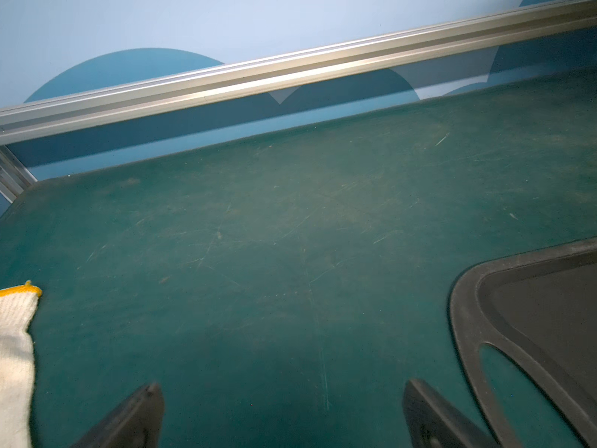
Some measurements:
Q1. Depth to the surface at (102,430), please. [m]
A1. 0.062

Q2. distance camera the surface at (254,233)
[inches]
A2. 9.2

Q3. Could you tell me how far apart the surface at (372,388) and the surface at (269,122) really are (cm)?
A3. 34.5

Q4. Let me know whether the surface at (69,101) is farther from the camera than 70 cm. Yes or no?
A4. no

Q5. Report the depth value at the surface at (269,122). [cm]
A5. 38.4

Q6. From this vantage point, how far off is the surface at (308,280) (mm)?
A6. 197

